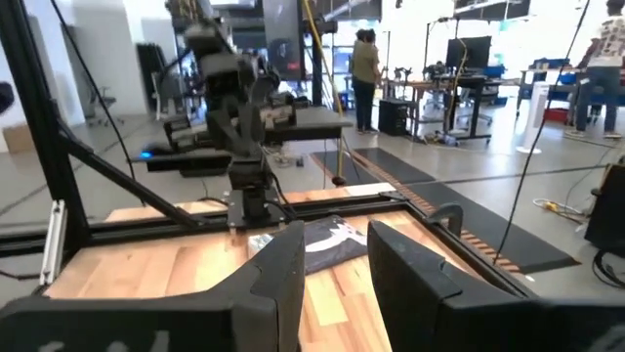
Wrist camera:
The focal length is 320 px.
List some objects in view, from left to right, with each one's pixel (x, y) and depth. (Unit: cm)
black metal frame: [54, 142]; 55.6 cm
desk: [341, 313]; 46.0 cm
black computer tower: [393, 113]; 466.8 cm
black floor mat: [400, 170]; 341.4 cm
office chair: [466, 98]; 430.1 cm
black computer monitor: [477, 48]; 388.2 cm
desk: [478, 83]; 397.1 cm
black floor mat: [531, 254]; 194.1 cm

